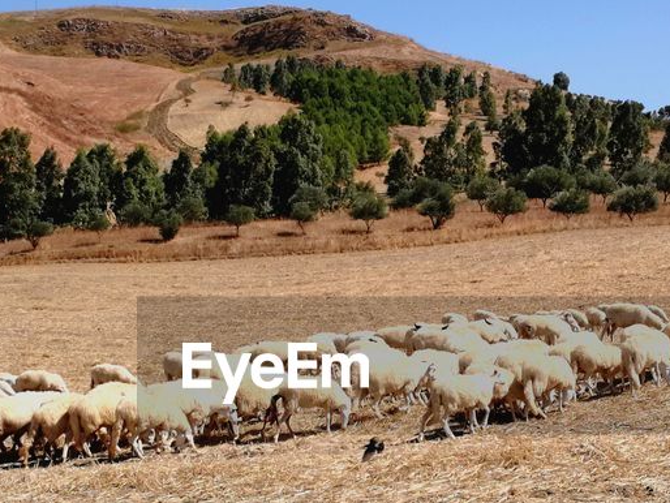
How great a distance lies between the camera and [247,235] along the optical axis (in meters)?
67.7

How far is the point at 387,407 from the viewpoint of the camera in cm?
1836

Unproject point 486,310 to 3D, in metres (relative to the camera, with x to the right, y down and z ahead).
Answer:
(4.07, 1.61, 29.02)

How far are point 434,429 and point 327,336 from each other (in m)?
5.68

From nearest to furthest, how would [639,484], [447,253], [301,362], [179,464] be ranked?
[639,484] < [179,464] < [301,362] < [447,253]

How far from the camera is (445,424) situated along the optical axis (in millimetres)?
15615

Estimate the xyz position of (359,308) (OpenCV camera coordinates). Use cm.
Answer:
(81, 191, 3594)

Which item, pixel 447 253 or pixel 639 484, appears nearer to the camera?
pixel 639 484

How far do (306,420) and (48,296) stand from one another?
3149cm

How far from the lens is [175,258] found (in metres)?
62.4

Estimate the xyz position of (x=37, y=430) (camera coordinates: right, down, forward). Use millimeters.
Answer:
(-4500, 2732, 16524)

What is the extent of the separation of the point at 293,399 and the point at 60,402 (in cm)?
351

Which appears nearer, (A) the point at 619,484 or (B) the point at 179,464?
(A) the point at 619,484

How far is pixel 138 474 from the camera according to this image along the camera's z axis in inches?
558

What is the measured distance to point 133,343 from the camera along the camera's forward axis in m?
32.1

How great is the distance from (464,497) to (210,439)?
6268 millimetres

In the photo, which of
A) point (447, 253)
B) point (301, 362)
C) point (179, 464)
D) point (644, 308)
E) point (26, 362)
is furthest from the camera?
point (447, 253)

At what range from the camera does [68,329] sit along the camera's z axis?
36169mm

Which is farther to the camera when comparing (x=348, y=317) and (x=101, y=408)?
(x=348, y=317)

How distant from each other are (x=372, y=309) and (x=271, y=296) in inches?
324

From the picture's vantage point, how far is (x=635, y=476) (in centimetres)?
1196

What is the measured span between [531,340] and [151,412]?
6191 mm

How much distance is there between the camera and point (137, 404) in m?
16.0
